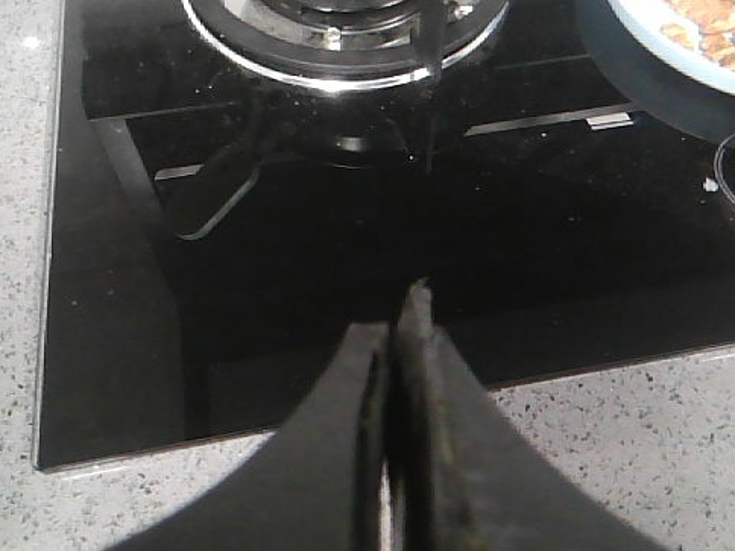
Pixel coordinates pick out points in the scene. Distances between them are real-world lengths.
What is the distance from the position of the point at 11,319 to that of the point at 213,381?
88 millimetres

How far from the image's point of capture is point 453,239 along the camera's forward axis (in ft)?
1.03

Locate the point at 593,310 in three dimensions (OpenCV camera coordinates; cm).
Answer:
(9.1, 1.4, 29.9)

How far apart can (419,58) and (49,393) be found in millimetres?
212

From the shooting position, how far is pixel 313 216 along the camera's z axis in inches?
12.65

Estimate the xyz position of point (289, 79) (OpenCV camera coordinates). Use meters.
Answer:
(-0.038, -0.094, 0.354)

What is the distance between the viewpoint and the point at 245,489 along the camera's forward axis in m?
0.07

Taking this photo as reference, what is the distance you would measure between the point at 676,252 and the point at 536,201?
62mm

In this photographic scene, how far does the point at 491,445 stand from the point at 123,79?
0.33 m

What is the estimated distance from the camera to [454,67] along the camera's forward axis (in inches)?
14.23

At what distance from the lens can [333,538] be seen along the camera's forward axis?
63 millimetres

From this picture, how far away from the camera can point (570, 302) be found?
0.30 metres

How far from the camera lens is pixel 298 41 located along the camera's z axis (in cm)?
35.6

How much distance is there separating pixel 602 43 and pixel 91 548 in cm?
31.6

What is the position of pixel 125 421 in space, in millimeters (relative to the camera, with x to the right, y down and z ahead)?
(-87, 52, 282)

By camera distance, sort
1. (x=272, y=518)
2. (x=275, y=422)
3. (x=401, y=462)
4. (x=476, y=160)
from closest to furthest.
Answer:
(x=272, y=518) < (x=401, y=462) < (x=275, y=422) < (x=476, y=160)

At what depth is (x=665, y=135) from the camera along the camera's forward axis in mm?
340

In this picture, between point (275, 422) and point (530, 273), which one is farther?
point (530, 273)

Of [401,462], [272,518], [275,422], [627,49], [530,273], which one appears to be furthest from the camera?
[627,49]

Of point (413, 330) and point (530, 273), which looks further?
point (530, 273)

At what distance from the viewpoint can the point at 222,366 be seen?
0.954ft

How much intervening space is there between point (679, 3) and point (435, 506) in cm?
36.9

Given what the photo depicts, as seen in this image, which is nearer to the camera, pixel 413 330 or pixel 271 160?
pixel 413 330
